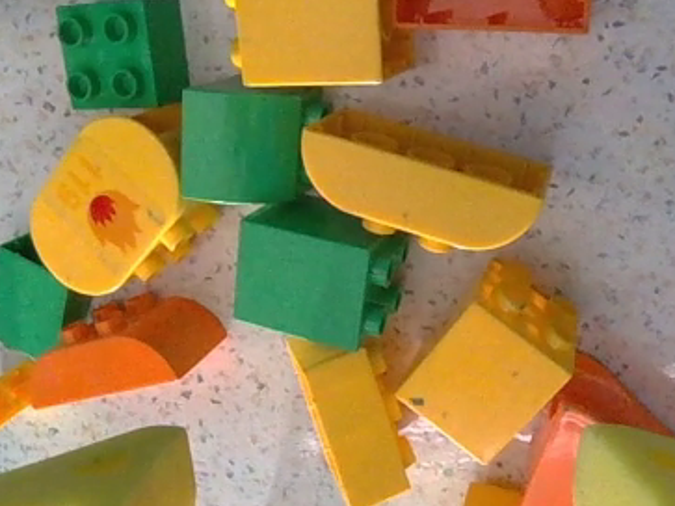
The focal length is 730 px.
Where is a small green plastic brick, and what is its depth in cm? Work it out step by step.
Position in the image: (121, 47)
Edges: (64, 61), (185, 49)
Size in the image = √((185 - 64)² + (61 - 49)²) = 122 px
Real size ≈ 3.6 cm
Depth = focal length × real size / size in the image = 730 × 3.6 / 122 = 21.5 cm
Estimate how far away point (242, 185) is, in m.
0.203
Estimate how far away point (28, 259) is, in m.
0.253
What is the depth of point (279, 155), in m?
0.205
